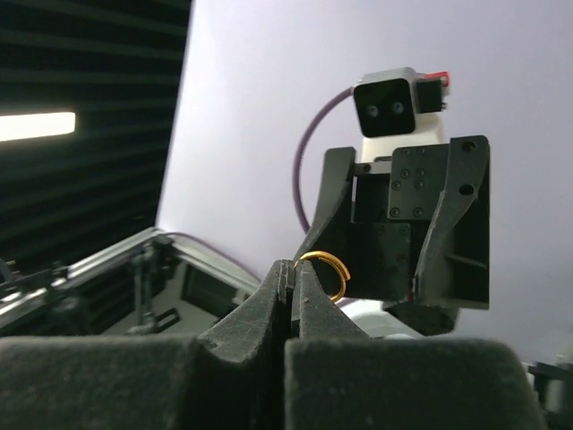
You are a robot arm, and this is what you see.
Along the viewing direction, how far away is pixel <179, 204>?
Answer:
It's about 96.3 centimeters away.
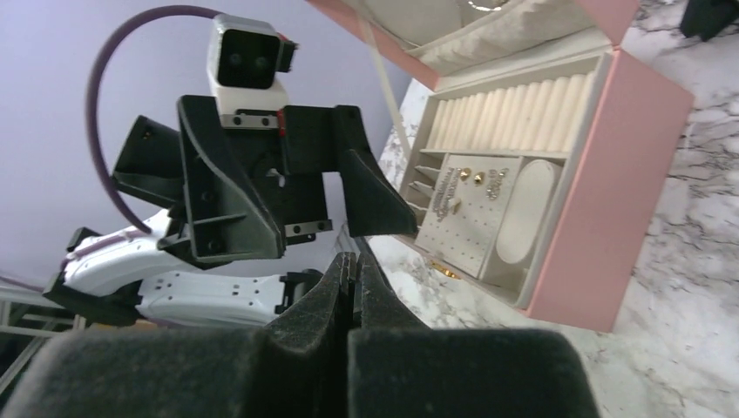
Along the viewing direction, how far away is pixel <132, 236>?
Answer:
It's about 41.5 centimeters away.
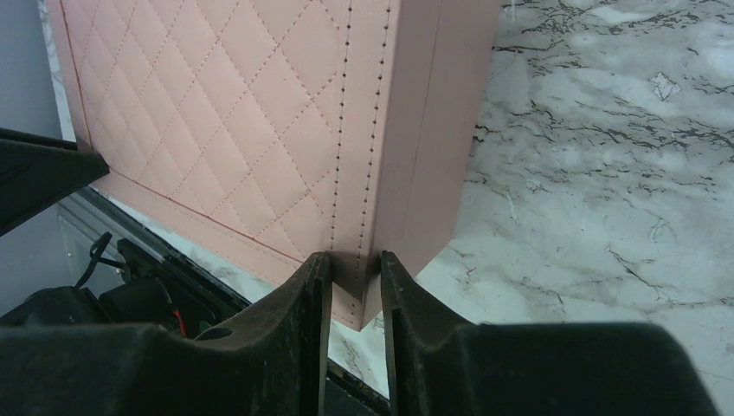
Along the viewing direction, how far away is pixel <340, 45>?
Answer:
It's about 11.8 centimeters away.
